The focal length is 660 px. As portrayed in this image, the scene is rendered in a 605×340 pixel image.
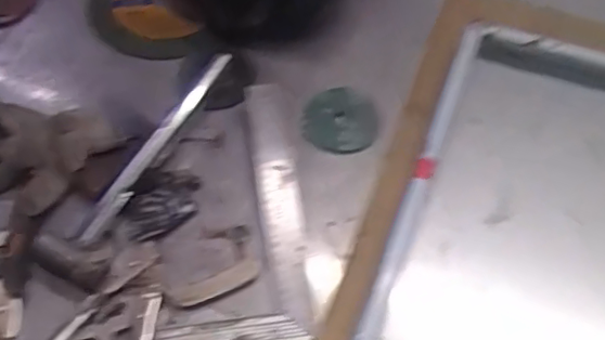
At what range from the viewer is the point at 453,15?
804 mm

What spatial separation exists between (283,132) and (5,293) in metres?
0.331

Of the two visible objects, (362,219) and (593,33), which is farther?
(593,33)

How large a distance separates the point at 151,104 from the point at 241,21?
15.4cm

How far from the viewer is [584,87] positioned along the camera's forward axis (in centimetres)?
77.7

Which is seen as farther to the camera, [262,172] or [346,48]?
[346,48]

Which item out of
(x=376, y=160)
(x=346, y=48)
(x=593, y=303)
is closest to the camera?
(x=593, y=303)

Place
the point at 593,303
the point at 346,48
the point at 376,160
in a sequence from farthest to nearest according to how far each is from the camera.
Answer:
the point at 346,48 → the point at 376,160 → the point at 593,303

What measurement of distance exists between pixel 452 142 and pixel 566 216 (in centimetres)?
14.3

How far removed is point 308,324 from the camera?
64.3cm

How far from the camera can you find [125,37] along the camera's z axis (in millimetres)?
861

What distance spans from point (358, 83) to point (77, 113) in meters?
0.333

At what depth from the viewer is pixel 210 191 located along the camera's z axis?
713 mm

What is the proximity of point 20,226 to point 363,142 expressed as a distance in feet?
1.264

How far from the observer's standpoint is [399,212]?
669 mm

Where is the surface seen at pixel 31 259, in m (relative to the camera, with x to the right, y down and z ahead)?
(-0.268, 0.088, 0.650)

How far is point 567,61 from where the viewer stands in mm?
784

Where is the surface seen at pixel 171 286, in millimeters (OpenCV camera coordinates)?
(-129, 114, 649)

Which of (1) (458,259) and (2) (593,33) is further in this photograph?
(2) (593,33)

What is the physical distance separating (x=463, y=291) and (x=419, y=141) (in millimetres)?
168

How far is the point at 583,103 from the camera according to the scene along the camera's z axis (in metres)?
0.771

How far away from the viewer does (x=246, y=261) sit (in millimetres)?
657

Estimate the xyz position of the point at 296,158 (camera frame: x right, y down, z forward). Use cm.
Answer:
(-0.7, -1.3, 73.8)
